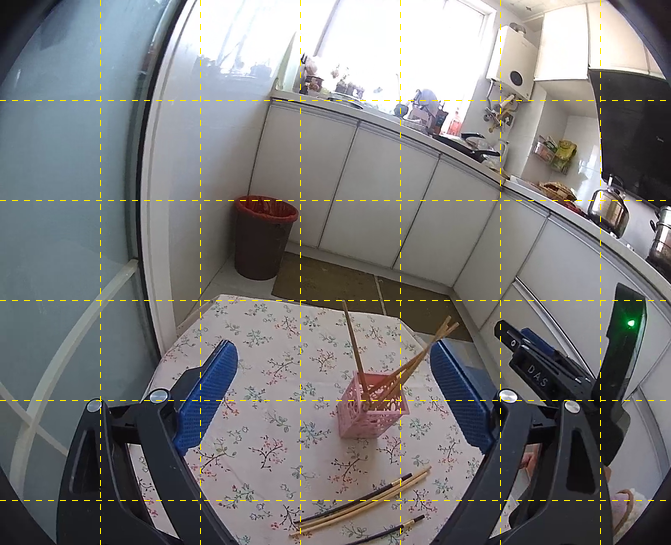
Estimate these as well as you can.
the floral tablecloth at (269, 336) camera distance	496 millimeters
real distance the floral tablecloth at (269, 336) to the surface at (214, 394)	422 millimeters
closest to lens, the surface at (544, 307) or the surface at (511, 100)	the surface at (544, 307)
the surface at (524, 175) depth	1237 millimeters
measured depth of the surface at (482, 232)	1225 millimeters
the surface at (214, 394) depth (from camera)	89 millimeters
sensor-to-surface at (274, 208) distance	1111 millimeters
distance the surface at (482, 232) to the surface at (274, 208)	1080 millimeters
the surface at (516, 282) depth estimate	909 millimeters
